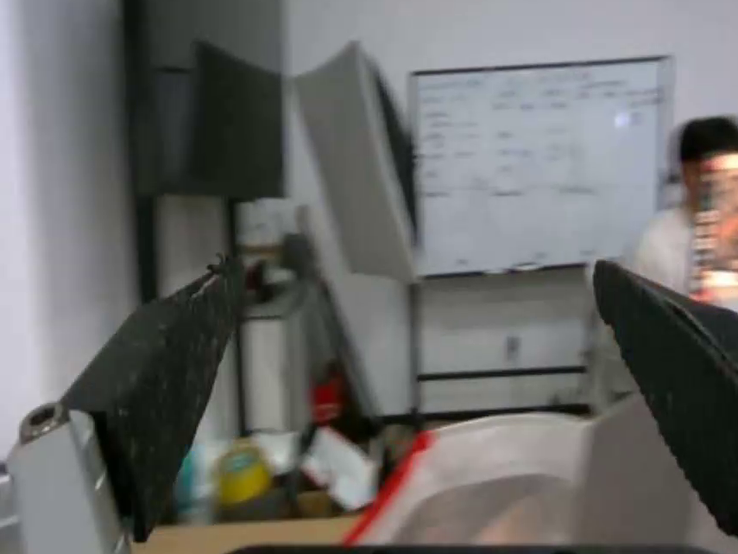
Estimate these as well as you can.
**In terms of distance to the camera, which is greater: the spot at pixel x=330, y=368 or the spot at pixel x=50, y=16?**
The spot at pixel x=330, y=368 is the more distant one.

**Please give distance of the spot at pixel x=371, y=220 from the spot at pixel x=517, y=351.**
Around 188 centimeters.

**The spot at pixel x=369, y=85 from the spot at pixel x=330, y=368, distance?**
Just about 205 centimeters.

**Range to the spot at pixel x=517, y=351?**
The depth is 311 centimeters.

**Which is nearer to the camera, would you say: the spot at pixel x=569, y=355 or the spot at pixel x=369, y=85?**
Pretty sure it's the spot at pixel x=369, y=85.

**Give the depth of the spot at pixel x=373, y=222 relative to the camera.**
Approximately 169 centimeters.

